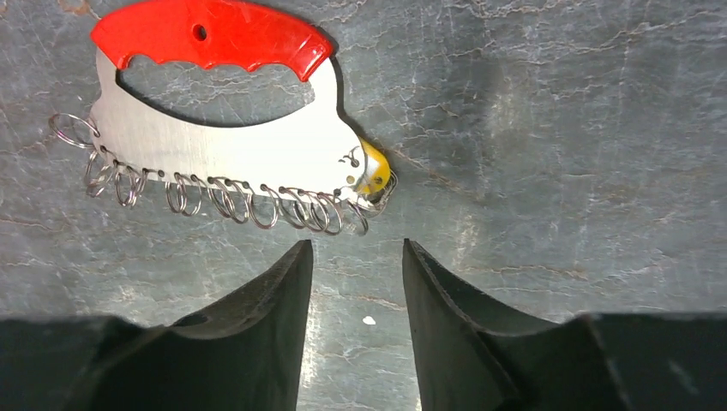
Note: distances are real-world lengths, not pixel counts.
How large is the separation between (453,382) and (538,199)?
0.378 ft

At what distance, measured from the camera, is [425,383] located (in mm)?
106

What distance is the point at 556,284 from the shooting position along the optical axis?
180mm

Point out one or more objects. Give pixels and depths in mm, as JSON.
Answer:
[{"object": "brass-yellow key", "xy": [374, 169], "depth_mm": 171}, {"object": "red curved grip", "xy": [206, 34], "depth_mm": 165}]

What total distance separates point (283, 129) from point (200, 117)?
4.6 centimetres

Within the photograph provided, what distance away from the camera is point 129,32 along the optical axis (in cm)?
16.8

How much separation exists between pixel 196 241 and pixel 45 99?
0.110m

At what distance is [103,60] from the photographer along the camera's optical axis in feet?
0.594

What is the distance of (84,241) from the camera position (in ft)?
0.786

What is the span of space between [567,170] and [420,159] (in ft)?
0.205

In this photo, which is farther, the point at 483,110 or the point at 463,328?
the point at 483,110

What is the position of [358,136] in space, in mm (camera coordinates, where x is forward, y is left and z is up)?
(169, 1, 32)

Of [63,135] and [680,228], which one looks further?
[63,135]

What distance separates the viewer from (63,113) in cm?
20.0

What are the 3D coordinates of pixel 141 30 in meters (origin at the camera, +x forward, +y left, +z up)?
(0.166, 0.101, 0.080)

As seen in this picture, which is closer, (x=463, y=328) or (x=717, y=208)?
(x=463, y=328)

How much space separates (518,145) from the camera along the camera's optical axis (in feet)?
0.513

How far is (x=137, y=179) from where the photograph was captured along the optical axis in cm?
20.8
